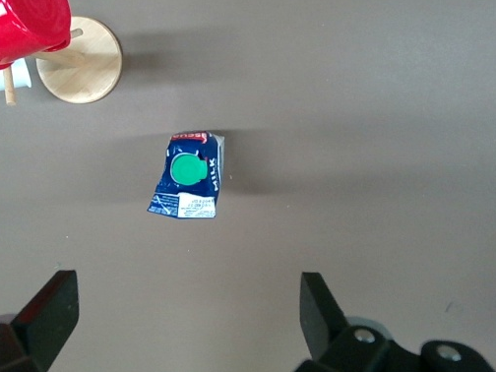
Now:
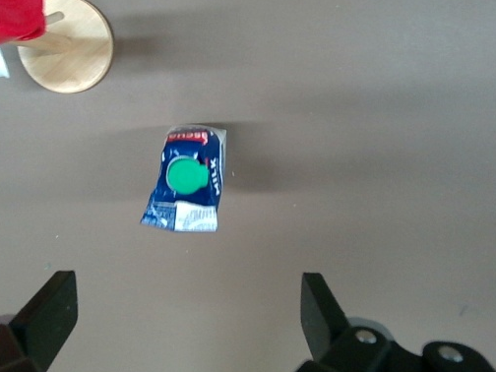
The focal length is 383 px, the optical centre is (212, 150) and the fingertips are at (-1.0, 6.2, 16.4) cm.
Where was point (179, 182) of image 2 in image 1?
[181, 175]
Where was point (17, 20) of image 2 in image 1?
[50, 33]
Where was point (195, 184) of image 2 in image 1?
[196, 177]
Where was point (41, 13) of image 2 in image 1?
[68, 28]
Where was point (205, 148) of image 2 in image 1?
[204, 146]
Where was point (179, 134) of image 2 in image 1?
[182, 134]
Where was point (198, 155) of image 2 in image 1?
[198, 152]
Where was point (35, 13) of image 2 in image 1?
[64, 28]
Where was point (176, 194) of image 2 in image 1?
[179, 185]
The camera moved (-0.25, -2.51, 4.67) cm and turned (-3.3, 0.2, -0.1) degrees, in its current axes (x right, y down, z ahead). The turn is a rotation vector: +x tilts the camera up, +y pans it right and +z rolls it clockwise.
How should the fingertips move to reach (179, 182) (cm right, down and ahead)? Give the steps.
In image 1: (181, 175)
Lens distortion: small
Without the rotation = (181, 175) rotated by (3.3, -0.2, 0.1) degrees = (180, 153)
Disparity in y = 153 - 182 = -29 px
Pixels from centre = 153 - 150 = 3 px
Depth = (focal length * move down - pixels from centre * move ahead) / disparity = (383 * (-2.51) - 3 * 4.67) / (-29) = (-961.33 - 14.01) / (-29) = -975.34 / (-29) = 33.6 cm
Right of the camera = (x - centre x) * depth / focal length = (179 - 212) * 33.6 / 383 = -2.9 cm
Down from the camera = (y - centre y) * depth / focal length = (182 - 150) * 33.6 / 383 = 2.8 cm
From the fingertips = (right, down, depth) - fingertips = (-2.9, 2.8, 33.6) - (-1.0, 6.2, 16.4) = (-1.9, -3.4, 17.2) cm
Between the fingers? no
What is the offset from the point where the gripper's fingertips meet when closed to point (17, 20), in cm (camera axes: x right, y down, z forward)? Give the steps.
In image 1: (50, 33)
Lens distortion: small
Without the rotation = (50, 33) rotated by (3.3, -0.2, 0.1) degrees = (45, 8)
Disparity in x = 45 - 17 = 28 px
Pixels from centre = 45 - 212 = -167 px
Depth = (focal length * move right - pixels from centre * move ahead) / disparity = (383 * (-0.25) - (-167) * 4.67) / 28 = (-95.75 - (-779.89)) / 28 = 684.14 / 28 = 24.4 cm
Right of the camera ≈ -12.6 cm
Down from the camera ≈ -8.4 cm
From the fingertips = (right, down, depth) - fingertips = (-12.6, -8.4, 24.4) - (-1.0, 6.2, 16.4) = (-11.6, -14.6, 8.0) cm
Between the fingers? no
